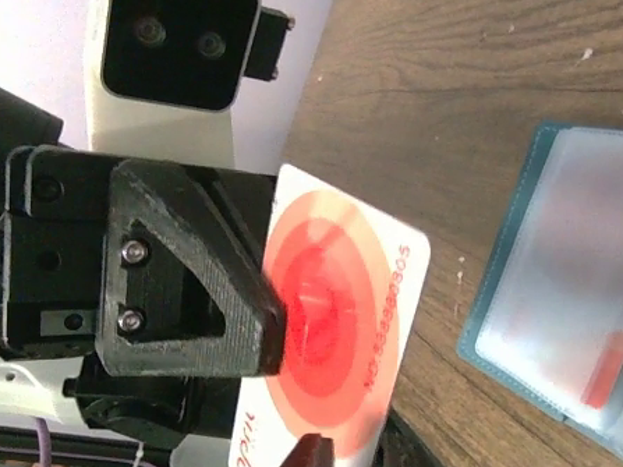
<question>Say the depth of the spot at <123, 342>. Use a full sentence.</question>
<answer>From the lens, the spot at <123, 342> is about 16.2 centimetres away.</answer>
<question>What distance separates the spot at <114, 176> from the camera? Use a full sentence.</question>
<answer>Along the camera's viewing axis, the spot at <114, 176> is 16.3 centimetres out.</answer>
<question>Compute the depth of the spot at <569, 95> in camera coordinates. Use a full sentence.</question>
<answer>The spot at <569, 95> lies at roughly 23.8 centimetres from the camera.</answer>
